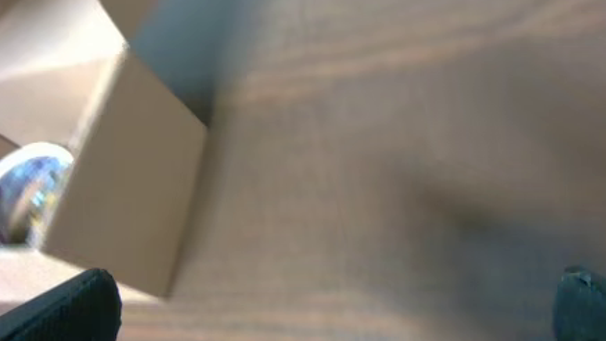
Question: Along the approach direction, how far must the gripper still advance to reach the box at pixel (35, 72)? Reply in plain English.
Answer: The axial distance from the jaws to the box at pixel (35, 72) is 0.22 metres.

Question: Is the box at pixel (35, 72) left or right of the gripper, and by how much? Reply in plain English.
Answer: Measured left/right from the fingertips, the box at pixel (35, 72) sits 0.20 metres to the left.

